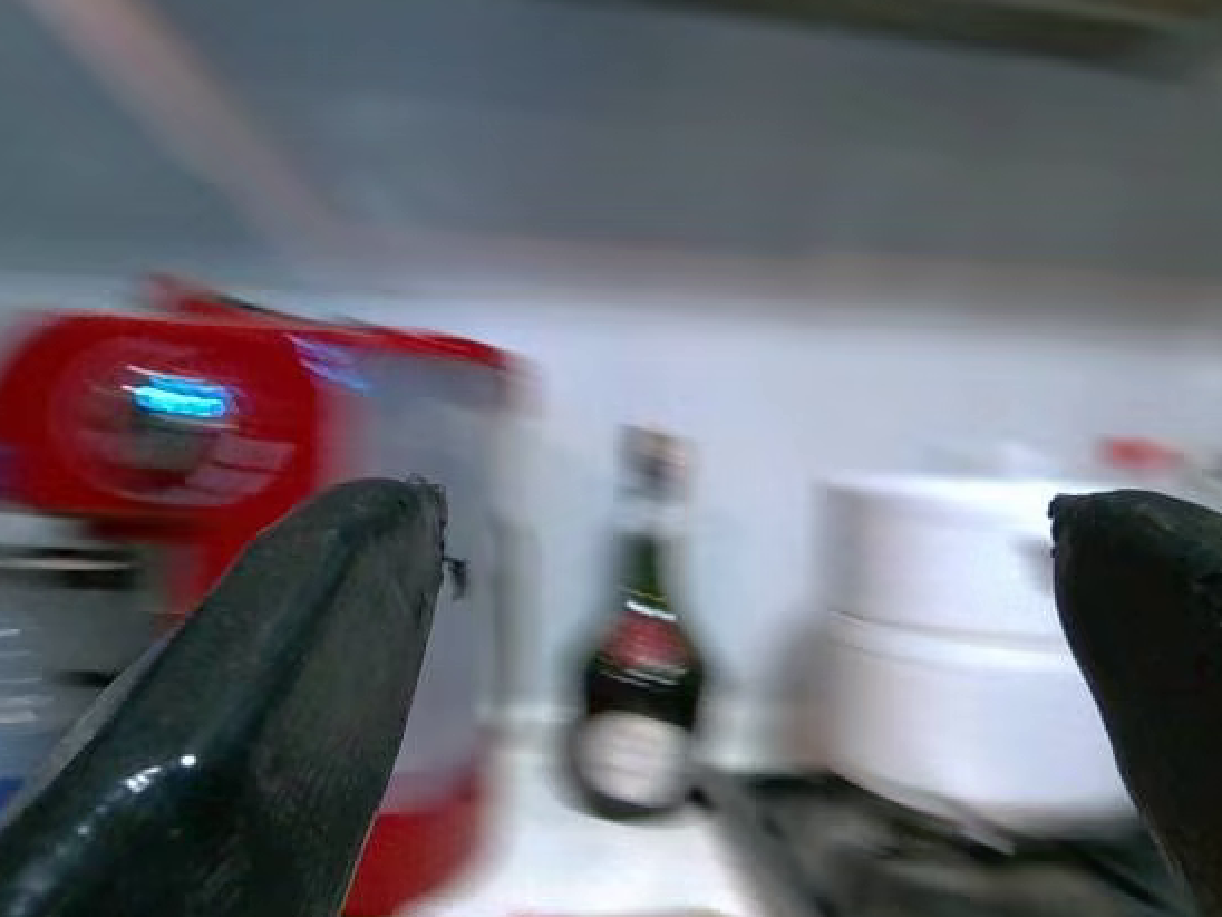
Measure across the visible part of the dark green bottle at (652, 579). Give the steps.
True size ≈ 23.0 cm
Edges: (623, 817), (670, 438)
Size in the image = sqrt((670 - 623)^2 + (817 - 438)^2) = 382 px
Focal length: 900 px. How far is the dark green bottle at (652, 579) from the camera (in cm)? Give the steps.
Distance = focal length * true size / size in the image = 900 * 23.0 / 382 = 54.2 cm
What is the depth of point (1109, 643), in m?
0.089
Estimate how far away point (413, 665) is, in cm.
9.2
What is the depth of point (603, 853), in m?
0.501
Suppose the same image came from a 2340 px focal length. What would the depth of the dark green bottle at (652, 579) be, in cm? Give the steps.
Distance = focal length * true size / size in the image = 2340 * 23.0 / 382 = 140.9 cm
